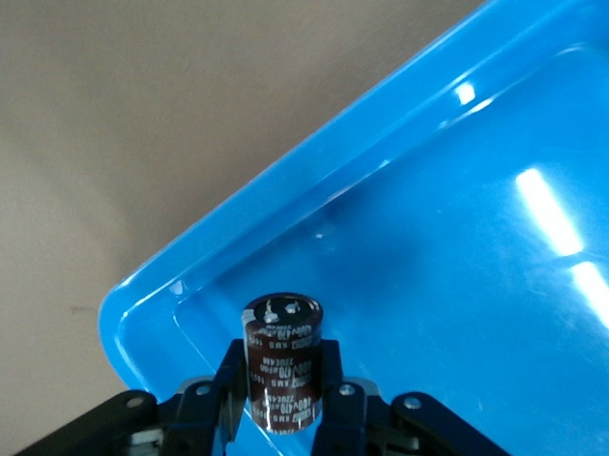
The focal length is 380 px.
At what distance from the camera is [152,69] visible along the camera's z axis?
0.535 feet

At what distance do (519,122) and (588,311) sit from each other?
7.6 cm

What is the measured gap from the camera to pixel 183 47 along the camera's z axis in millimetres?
156

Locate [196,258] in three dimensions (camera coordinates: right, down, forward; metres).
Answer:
(-0.042, 0.012, 0.147)

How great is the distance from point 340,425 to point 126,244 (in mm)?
152

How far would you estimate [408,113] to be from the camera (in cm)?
10.8

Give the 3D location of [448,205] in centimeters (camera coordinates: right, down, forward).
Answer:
(5.4, -0.9, 14.0)

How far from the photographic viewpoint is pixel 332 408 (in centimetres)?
10.6

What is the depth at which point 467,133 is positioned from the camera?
0.131 meters

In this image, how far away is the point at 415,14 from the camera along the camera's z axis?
12.9 cm

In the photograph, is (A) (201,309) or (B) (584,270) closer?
(B) (584,270)

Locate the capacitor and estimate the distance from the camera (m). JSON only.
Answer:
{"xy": [281, 361], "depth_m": 0.130}

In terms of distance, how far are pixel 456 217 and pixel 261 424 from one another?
0.353 feet

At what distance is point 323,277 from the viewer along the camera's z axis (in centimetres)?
16.5

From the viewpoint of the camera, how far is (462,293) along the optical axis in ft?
0.489

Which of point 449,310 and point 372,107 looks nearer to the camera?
point 372,107

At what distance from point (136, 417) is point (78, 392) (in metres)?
0.187

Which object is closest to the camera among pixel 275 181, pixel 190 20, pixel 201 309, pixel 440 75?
pixel 440 75
